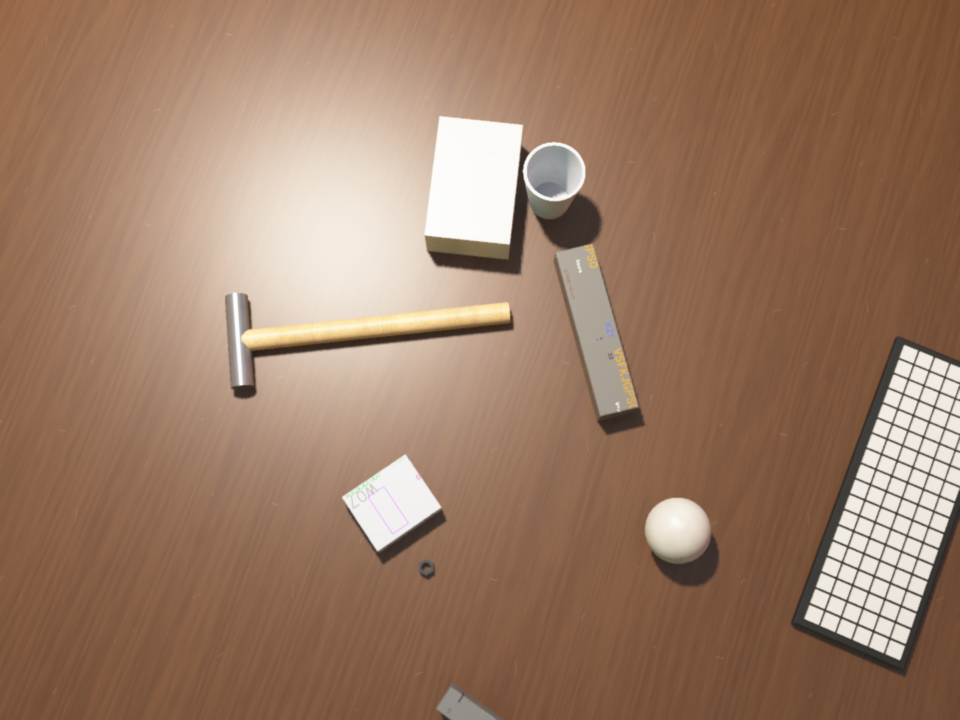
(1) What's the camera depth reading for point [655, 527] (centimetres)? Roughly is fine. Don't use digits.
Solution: One hundred twenty-four centimetres
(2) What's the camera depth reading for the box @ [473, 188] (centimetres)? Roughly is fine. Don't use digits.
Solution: One hundred thirty-two centimetres
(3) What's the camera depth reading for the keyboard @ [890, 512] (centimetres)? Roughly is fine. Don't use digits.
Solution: One hundred twenty-nine centimetres
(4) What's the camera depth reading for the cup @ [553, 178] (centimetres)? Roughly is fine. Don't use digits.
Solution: One hundred thirty-seven centimetres
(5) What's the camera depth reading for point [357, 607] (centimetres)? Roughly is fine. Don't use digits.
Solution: One hundred twenty-eight centimetres
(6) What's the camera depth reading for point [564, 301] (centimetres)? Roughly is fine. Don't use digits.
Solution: One hundred thirty-five centimetres
